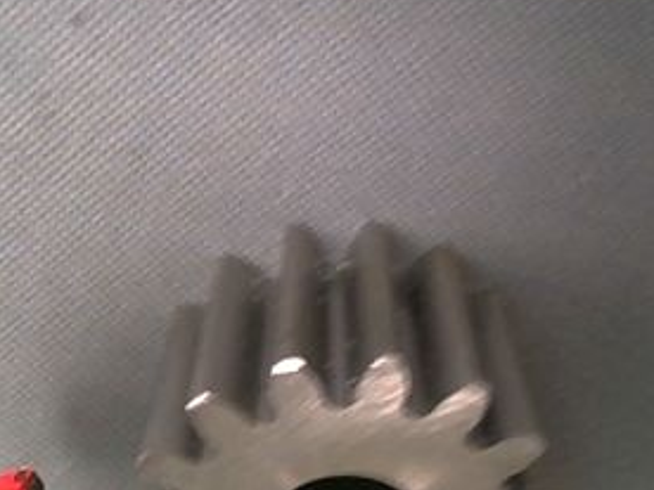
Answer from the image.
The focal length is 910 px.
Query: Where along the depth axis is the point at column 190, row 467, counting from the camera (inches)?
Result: It's roughly 3.3 in from the lens.
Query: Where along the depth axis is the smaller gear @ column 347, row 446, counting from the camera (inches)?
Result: It's roughly 3.2 in from the lens.
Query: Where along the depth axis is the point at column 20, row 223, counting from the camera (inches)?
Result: It's roughly 3.9 in from the lens.
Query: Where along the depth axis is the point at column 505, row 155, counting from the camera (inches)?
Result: It's roughly 3.7 in from the lens.
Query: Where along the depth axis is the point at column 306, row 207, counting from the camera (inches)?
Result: It's roughly 3.8 in from the lens.
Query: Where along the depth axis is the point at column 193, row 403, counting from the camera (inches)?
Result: It's roughly 3.2 in from the lens.
